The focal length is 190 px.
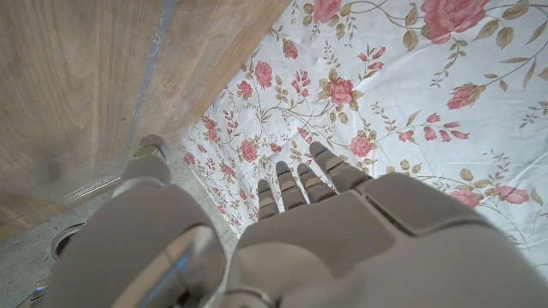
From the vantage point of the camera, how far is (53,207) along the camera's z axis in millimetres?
622

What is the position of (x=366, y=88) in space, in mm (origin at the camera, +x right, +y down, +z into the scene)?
(204, -137, 404)

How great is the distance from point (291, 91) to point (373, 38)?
20.5 cm

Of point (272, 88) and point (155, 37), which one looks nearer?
point (155, 37)

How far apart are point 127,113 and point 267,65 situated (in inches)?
13.62

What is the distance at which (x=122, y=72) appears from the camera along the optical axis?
11.86 inches

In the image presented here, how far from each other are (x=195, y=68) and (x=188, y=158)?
62.6 cm

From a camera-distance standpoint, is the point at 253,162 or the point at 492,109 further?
the point at 253,162

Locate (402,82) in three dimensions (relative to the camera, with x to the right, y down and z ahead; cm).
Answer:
(25.3, -13.4, 36.5)

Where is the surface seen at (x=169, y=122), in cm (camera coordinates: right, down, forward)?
(-31.3, -10.3, 59.4)

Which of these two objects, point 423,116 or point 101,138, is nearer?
point 423,116

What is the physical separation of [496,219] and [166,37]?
667 mm

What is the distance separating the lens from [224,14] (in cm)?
31.9

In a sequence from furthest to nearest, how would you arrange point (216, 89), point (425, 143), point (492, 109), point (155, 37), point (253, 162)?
1. point (253, 162)
2. point (216, 89)
3. point (425, 143)
4. point (492, 109)
5. point (155, 37)

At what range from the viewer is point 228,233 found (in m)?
1.139

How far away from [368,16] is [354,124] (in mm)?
193

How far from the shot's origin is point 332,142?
50.5 cm

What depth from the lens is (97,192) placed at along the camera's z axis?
0.749m

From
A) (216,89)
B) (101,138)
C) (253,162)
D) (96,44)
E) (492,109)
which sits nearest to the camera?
(96,44)

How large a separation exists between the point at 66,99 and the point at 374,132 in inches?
21.92

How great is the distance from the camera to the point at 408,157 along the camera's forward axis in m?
0.415

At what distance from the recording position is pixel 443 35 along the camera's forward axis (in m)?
0.309

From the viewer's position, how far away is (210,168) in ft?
3.029
